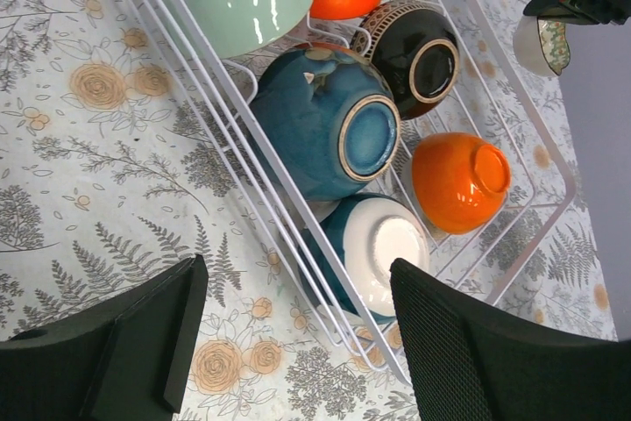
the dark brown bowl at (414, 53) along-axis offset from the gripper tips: 0.230 m
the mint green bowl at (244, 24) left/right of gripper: left
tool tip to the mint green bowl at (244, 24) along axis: 0.172 m
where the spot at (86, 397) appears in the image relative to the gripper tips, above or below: below
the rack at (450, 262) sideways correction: 0.176 m right
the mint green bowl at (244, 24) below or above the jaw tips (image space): above
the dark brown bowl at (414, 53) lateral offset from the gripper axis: 0.099 m right
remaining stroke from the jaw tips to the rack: 0.158 m
